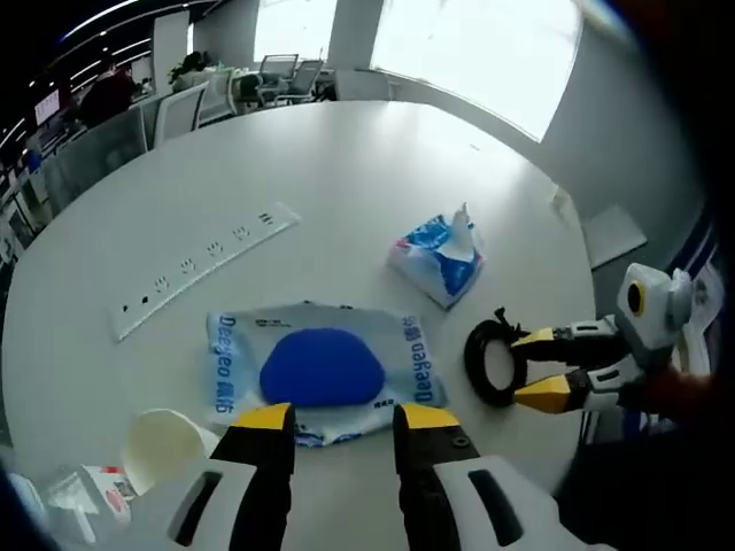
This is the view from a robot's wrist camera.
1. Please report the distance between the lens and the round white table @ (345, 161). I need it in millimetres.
443 mm
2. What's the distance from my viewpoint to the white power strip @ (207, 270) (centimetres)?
26.8 cm
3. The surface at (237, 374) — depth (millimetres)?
193 mm
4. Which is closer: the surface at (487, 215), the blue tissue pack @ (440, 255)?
the blue tissue pack @ (440, 255)
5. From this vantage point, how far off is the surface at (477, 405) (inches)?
8.8 in
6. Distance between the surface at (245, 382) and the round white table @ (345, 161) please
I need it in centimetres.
43.5 cm
